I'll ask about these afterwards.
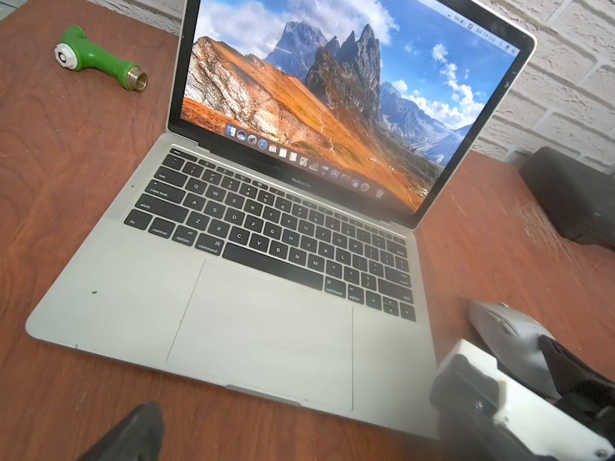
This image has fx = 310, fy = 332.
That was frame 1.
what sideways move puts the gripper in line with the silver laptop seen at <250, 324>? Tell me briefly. About 42 millimetres left, I think.
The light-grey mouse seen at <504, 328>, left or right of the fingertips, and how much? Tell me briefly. Roughly 194 millimetres right.
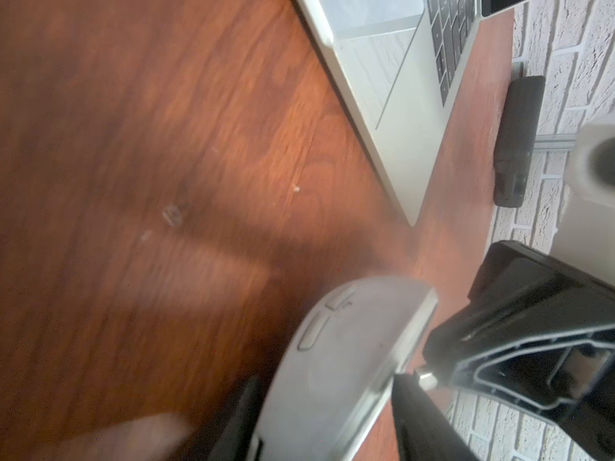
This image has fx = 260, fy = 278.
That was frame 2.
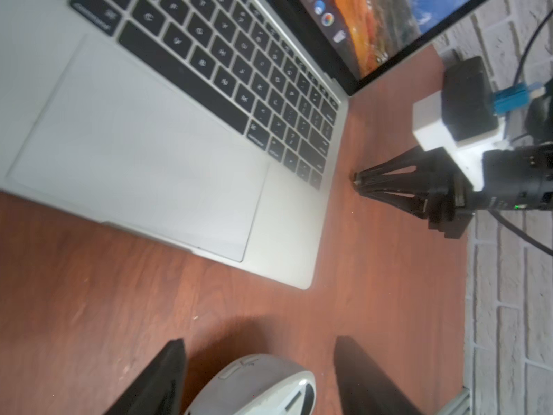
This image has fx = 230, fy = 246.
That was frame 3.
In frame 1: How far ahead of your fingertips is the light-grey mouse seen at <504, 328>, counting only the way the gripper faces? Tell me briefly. 166 millimetres along the approach axis.
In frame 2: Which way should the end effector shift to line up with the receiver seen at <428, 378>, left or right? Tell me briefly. Right.
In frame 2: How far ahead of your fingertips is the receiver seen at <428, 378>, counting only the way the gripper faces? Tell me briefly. About 14 millimetres along the axis.
